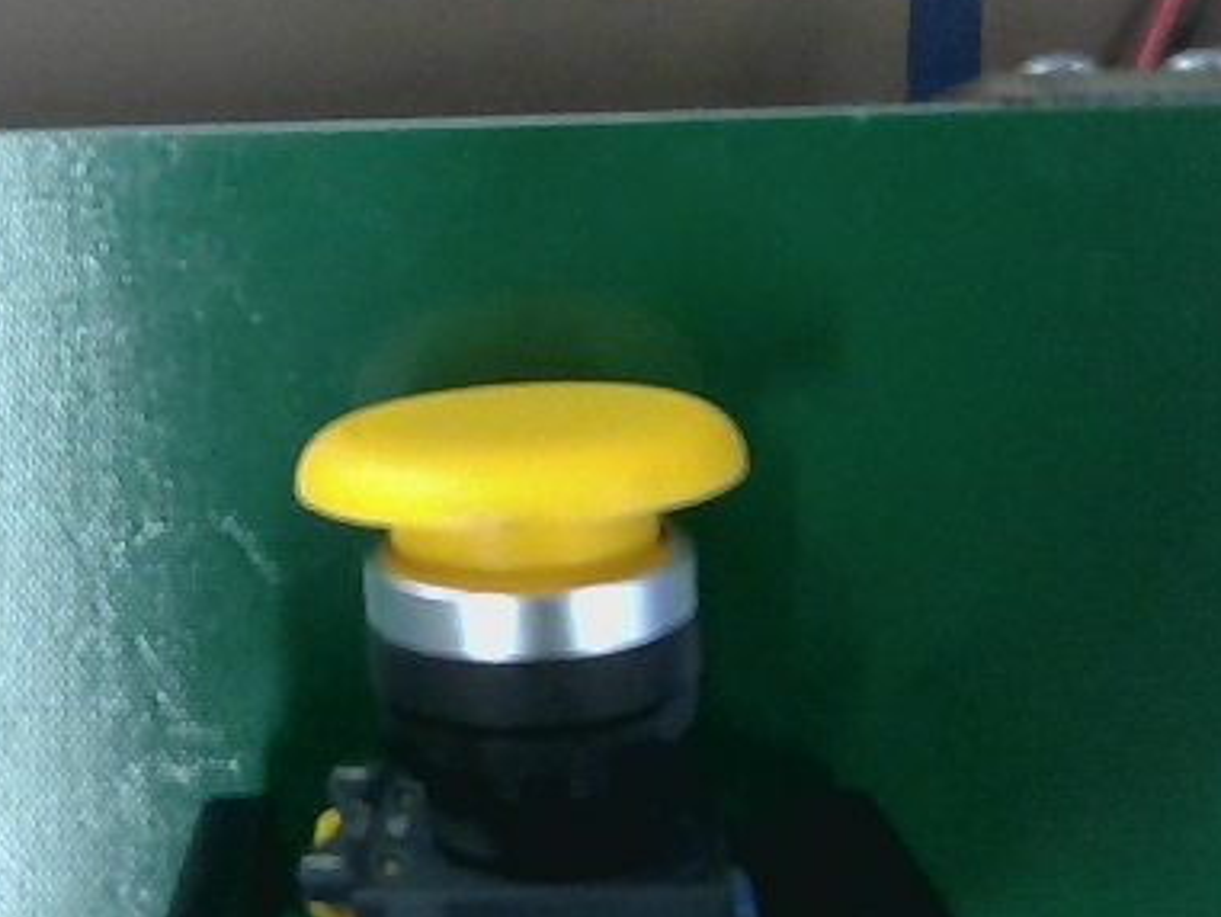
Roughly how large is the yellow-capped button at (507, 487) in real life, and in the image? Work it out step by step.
True span ≈ 4.0 cm
Edges: (296, 487), (732, 487)
Span in the image = 732 - 296 = 436 px
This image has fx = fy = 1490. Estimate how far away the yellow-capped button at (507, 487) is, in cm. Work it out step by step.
Depth = focal length · true span / span in the image = 1490 · 4.0 / 436 = 13.7 cm
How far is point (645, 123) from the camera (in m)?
0.150
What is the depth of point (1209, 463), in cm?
14.8
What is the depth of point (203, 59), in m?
0.224
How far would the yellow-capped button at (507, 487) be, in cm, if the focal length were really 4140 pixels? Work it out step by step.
Depth = focal length · true span / span in the image = 4140 · 4.0 / 436 = 38.0 cm
